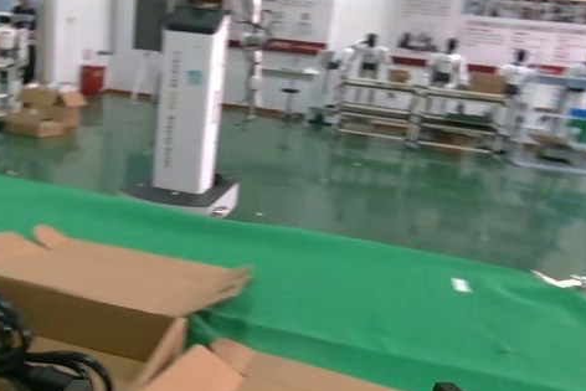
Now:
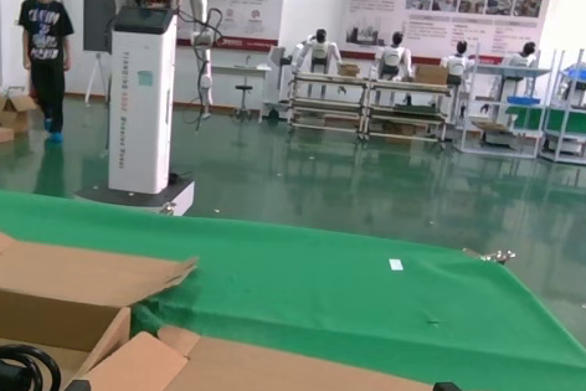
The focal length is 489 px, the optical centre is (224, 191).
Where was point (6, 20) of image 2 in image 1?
[61, 18]
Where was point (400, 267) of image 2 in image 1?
[464, 288]
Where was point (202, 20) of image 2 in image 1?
[254, 21]
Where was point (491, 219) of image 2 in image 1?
[545, 236]
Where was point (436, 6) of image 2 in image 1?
[495, 12]
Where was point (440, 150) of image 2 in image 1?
[492, 162]
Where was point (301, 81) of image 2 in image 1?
[349, 86]
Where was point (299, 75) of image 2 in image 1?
[348, 79]
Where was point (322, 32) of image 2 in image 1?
[372, 37]
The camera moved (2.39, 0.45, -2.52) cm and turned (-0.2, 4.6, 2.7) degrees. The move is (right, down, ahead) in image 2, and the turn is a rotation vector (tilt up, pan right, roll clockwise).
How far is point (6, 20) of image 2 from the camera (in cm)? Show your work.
Match in image 1: (61, 18)
Lens distortion: small
Without the rotation = (61, 18) rotated by (0.2, -4.6, -2.7) degrees = (7, 20)
Disparity in x = 7 - 6 = 1 px, too small to triangulate
Depth ~ 621.6 cm
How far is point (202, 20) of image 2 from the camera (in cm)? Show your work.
Match in image 1: (254, 21)
Lens distortion: small
Without the rotation = (254, 21) rotated by (0.2, -4.6, -2.7) degrees = (207, 19)
Disparity in x = 207 - 202 = 5 px, too small to triangulate
Depth ~ 264.6 cm
